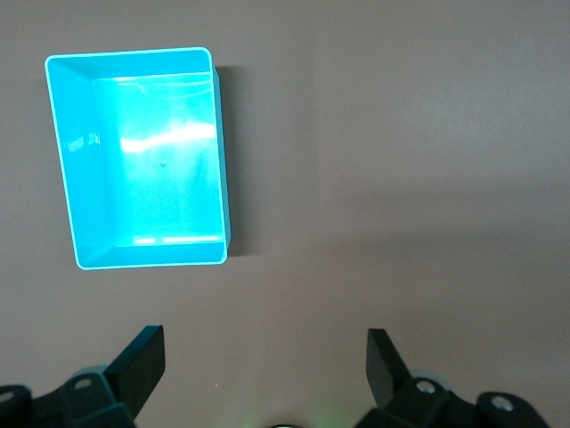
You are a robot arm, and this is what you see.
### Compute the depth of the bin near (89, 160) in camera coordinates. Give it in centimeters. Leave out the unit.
59.2

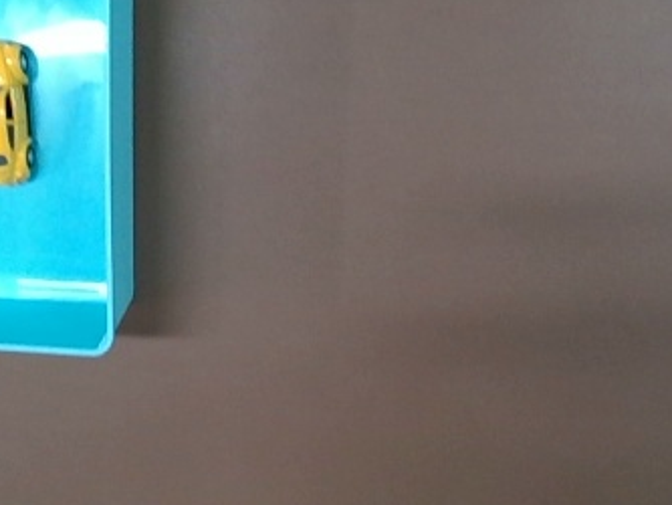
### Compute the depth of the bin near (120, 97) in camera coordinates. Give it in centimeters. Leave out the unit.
53.6

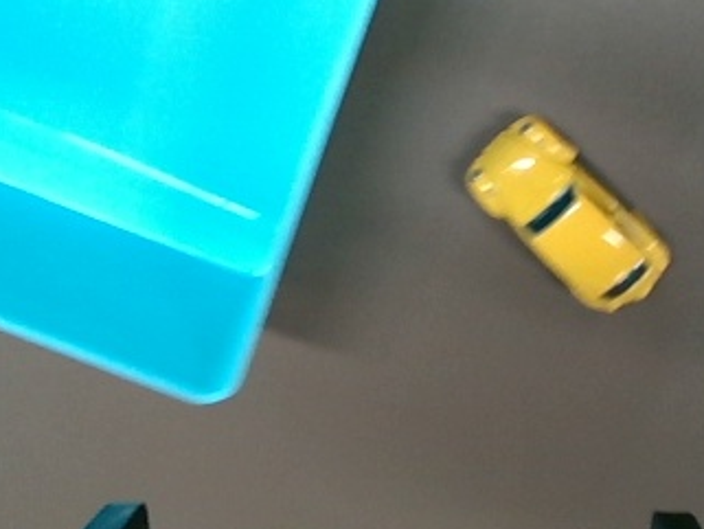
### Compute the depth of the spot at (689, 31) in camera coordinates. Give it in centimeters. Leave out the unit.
36.8

